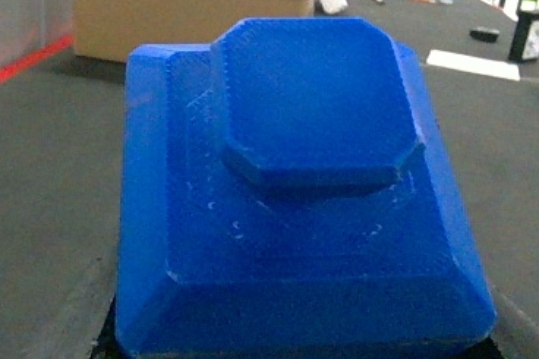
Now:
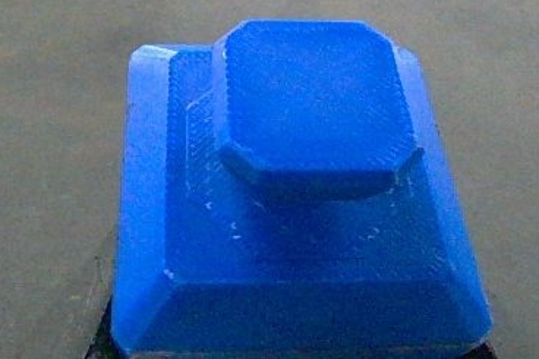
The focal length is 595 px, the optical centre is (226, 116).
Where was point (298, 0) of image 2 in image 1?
[473, 204]
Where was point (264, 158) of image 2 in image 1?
moved
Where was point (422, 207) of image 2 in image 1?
on the gripper
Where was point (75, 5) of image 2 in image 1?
hidden
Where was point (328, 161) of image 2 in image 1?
moved
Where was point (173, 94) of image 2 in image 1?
moved
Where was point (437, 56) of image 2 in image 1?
out of view
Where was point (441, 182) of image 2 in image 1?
on the gripper
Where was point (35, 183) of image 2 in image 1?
out of view
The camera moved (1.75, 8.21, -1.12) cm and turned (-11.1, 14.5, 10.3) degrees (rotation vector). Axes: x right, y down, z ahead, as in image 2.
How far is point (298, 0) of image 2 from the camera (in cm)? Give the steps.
Match in image 1: (473, 204)
Lens distortion: small
With the camera's turn undone = (473, 204) rotated by (11.1, -14.5, -10.3) degrees = (311, 57)
Shift in y = 57 - 0 = 57 px
Pixels from centre = 57 - 116 = -59 px
Depth = (focal length * move down - pixels from centre * move ahead) / shift = (595 * 8.21 - (-59) * (-1.12)) / 57 = (4884.95 - 66.08) / 57 = 4818.87 / 57 = 84.5 cm
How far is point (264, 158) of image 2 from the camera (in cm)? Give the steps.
Match in image 1: it moved, so can't triangulate
Depth by eye: about 6.6 cm
